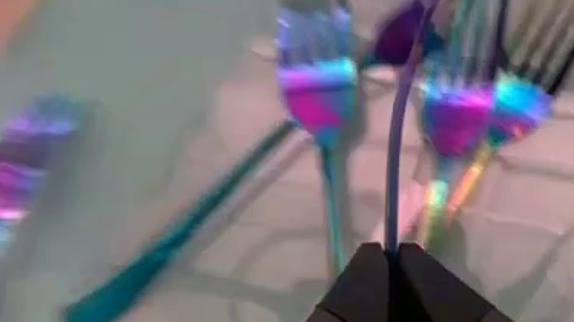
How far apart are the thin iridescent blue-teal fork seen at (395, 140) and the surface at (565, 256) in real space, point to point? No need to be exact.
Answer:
69 millimeters
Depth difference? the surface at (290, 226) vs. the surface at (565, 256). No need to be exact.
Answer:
28 millimeters
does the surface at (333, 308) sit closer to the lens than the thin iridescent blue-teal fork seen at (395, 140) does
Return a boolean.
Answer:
true
